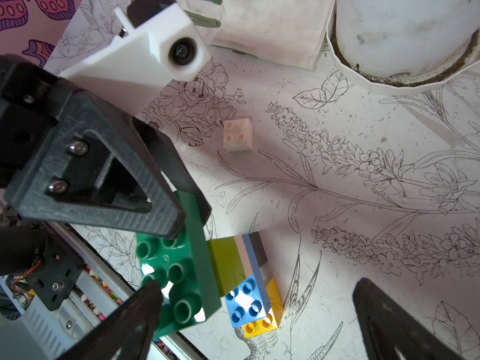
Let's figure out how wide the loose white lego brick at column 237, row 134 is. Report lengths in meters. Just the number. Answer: 0.037
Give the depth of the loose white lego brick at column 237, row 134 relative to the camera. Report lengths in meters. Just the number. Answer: 0.244
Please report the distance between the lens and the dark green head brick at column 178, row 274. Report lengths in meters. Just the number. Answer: 0.102
